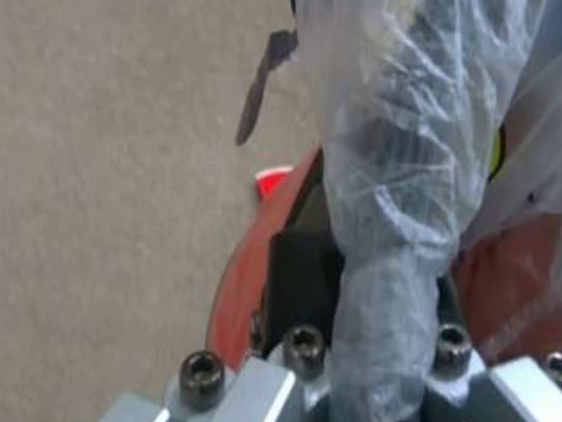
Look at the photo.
In camera coordinates, pixel [139, 14] has a depth of 650 millimeters.
Weighing pixel [45, 414] against pixel [204, 88] for camera distance, the nearer is pixel [45, 414].
Depth comparison of pixel [319, 301] and pixel [240, 37]: the farther is pixel [240, 37].
Depth-wise, of pixel [9, 8] and pixel [412, 111], the nearer is pixel [412, 111].
